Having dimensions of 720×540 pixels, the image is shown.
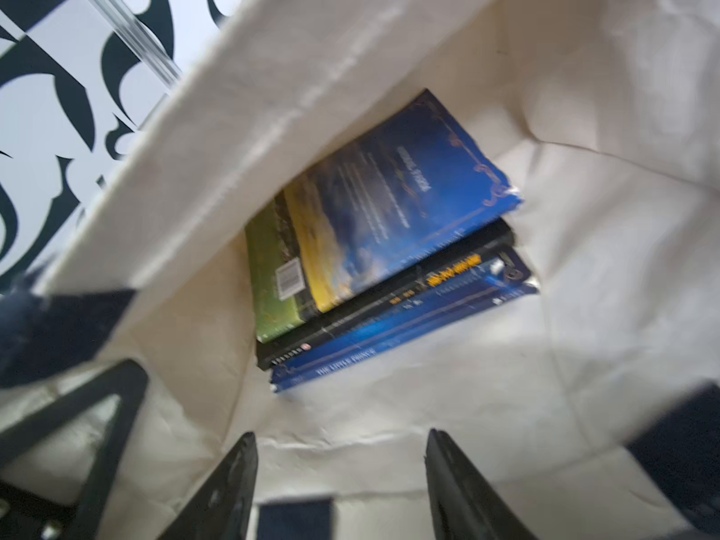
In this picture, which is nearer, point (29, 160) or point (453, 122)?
point (453, 122)

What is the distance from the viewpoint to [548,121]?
238mm

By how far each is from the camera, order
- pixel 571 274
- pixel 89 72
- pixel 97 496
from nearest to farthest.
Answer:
pixel 97 496 → pixel 571 274 → pixel 89 72

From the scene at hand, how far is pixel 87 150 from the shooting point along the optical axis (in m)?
0.52

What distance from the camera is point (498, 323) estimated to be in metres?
0.20

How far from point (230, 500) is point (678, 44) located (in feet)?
0.67

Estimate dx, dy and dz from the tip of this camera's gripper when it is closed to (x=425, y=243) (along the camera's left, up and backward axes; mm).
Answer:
(-47, 68, -115)

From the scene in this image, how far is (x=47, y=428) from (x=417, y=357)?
0.20m

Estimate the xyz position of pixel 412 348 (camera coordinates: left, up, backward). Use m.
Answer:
(-0.038, -0.054, -0.223)

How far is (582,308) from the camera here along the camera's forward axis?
17.6cm

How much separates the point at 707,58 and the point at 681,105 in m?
0.02

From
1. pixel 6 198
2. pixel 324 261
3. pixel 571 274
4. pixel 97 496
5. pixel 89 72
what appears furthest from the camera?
pixel 89 72

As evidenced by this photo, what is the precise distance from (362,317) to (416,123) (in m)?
0.16

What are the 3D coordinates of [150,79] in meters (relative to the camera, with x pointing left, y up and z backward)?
(0.441, 0.373, -0.620)

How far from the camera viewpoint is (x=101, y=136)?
53.9 centimetres

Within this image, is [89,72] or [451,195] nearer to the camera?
[451,195]

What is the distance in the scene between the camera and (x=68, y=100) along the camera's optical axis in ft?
1.64

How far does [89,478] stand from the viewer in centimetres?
13.5

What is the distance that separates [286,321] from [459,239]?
13.7cm

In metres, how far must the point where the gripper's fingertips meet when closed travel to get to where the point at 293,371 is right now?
0.15

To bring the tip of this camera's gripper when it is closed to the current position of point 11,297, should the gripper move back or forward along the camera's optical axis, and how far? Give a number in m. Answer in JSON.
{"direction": "back", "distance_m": 0.030}

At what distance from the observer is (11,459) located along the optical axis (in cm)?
11.7

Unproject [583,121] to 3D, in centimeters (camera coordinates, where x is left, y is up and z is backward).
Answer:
(-14.9, 9.2, -20.8)

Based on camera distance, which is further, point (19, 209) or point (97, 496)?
point (19, 209)

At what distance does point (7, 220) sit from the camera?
16.97 inches

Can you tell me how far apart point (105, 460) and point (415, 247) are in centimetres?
20.1

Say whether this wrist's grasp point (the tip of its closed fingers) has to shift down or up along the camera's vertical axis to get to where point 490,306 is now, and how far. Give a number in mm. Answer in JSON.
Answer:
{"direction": "up", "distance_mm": 28}
